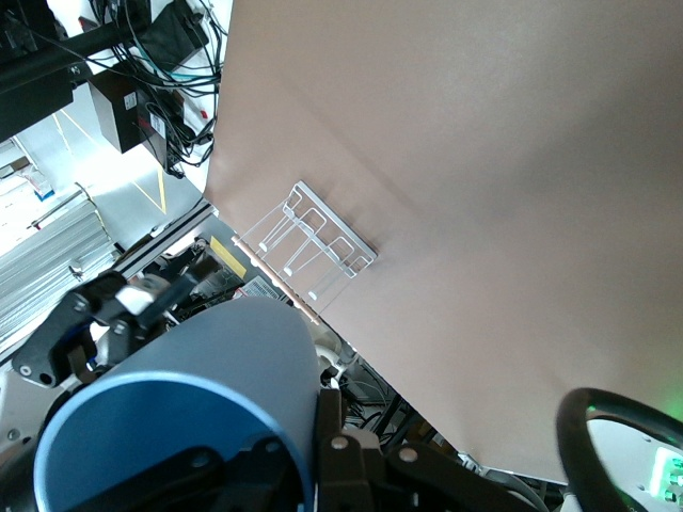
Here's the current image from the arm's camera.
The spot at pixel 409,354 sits 42.3 in from the camera.
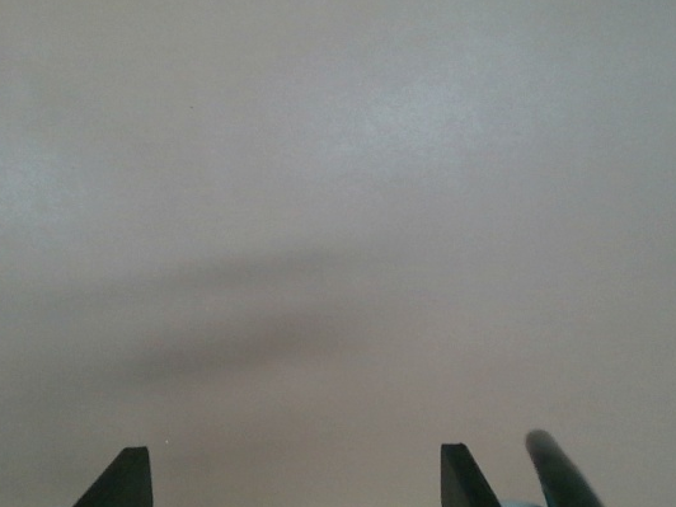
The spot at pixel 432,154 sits 24.0 in from the camera.
